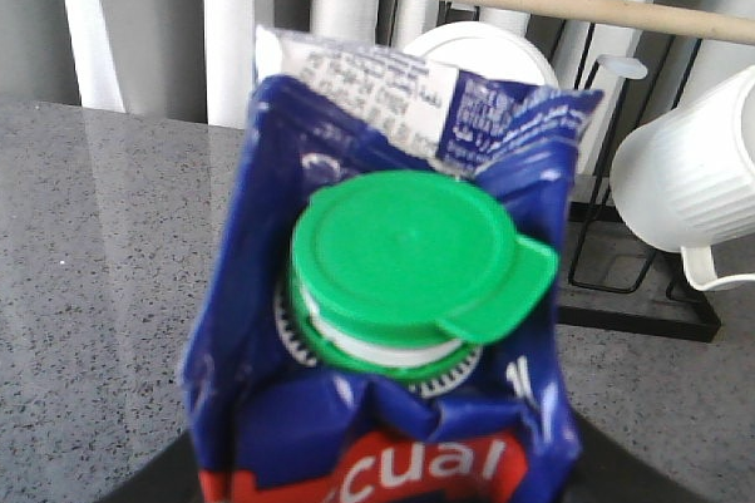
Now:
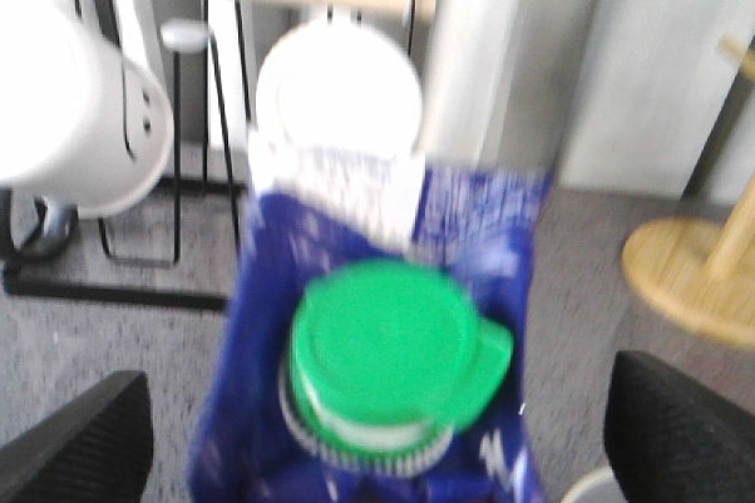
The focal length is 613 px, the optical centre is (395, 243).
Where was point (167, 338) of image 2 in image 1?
hidden
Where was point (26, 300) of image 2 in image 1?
hidden
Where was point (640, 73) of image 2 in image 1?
out of view
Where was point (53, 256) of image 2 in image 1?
hidden
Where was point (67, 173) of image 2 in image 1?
hidden
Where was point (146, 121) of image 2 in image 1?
hidden
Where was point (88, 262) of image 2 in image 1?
hidden
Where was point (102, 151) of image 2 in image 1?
hidden
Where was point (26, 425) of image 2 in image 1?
hidden
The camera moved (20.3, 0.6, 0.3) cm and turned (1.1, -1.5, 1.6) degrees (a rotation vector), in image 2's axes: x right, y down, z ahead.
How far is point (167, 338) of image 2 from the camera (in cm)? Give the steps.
Match in image 1: hidden, so can't triangulate
Depth by eye ≈ 35.3 cm
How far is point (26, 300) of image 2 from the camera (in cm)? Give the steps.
Match in image 1: hidden, so can't triangulate
Depth by eye ≈ 36.7 cm
